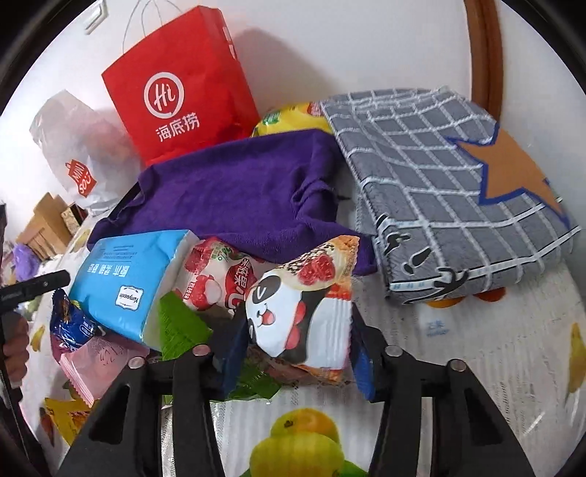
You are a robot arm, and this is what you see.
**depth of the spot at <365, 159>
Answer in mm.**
173

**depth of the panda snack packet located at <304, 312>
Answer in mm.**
89

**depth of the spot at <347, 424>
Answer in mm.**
98

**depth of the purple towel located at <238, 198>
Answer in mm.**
251

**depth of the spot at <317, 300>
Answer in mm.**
90

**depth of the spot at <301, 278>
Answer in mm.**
96

